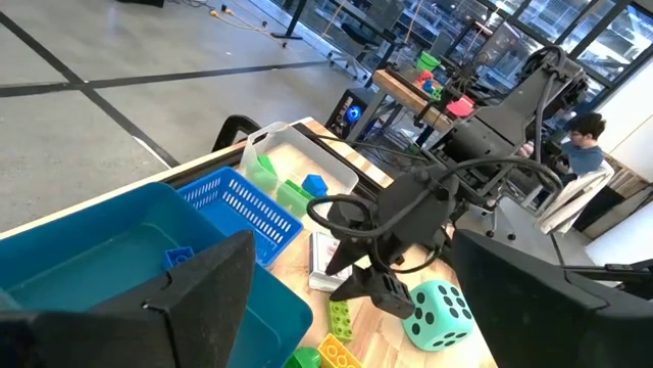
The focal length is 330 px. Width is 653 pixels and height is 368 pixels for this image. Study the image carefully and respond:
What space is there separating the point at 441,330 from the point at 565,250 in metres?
3.911

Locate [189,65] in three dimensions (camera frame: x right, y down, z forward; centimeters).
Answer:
(-109.7, -95.3, 258.8)

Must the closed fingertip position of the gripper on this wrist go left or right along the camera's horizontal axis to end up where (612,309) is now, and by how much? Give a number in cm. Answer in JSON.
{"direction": "right", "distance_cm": 4.1}

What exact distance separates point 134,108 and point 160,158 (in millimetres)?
431

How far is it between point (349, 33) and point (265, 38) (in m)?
1.119

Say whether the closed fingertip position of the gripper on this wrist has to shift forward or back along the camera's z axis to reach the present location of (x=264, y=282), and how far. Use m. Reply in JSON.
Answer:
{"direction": "forward", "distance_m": 0.277}

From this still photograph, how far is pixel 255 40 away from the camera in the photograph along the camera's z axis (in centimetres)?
383.7

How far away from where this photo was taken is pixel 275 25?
4.656 m

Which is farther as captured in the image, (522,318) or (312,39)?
(312,39)

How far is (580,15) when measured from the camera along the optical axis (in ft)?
11.462

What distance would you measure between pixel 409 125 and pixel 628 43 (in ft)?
8.818

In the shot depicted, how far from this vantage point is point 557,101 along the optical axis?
446mm

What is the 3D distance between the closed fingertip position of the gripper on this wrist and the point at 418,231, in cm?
21.0

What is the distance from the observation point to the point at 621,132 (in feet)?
11.649

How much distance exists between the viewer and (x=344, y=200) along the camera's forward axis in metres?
0.371

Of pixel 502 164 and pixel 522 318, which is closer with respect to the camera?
pixel 522 318

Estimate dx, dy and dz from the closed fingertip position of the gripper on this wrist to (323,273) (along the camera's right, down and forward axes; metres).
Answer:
(-0.017, 0.111, 0.390)

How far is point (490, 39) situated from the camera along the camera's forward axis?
2.586m

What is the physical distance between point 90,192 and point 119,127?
0.504 m

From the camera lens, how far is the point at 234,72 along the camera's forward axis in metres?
2.939

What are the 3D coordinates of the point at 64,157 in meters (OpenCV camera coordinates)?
(-1.167, -0.129, 1.446)

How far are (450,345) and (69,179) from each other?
5.181 ft

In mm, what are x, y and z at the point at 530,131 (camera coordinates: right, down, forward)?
(246, -68, 401)

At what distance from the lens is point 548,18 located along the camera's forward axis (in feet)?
12.206

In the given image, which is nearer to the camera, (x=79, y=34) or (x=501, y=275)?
(x=501, y=275)

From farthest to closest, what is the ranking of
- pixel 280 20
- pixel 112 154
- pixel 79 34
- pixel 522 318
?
pixel 280 20 → pixel 79 34 → pixel 112 154 → pixel 522 318

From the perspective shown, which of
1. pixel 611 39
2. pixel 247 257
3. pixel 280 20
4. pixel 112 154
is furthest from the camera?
pixel 280 20
